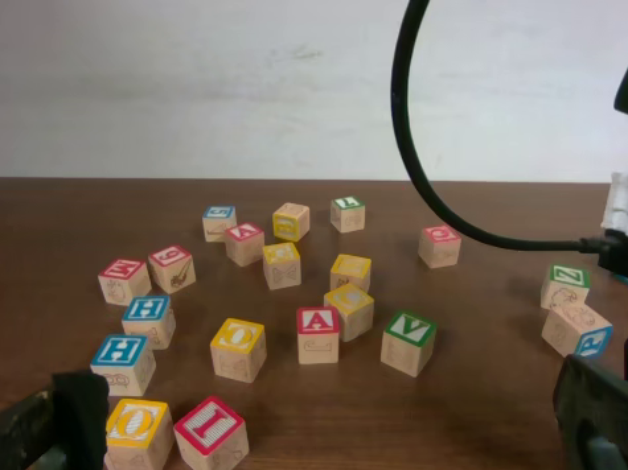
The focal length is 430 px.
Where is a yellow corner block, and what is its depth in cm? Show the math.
Location: (239, 332)
Endpoints: (218, 332), (257, 340)
Size in the image = √((257 − 218)² + (340 − 332)²) = 40 px
True size ≈ 3.0 cm
Depth = focal length × true size ÷ size in the image = 430 × 3.0 ÷ 40 = 32.2 cm
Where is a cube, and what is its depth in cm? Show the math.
Location: (124, 362)
Endpoints: (91, 365), (155, 365)
Size in the image = 155 − 91 = 64 px
True size ≈ 4.3 cm
Depth = focal length × true size ÷ size in the image = 430 × 4.3 ÷ 64 = 28.9 cm
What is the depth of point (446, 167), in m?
0.607
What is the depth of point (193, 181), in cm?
62.3
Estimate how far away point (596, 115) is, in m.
0.561
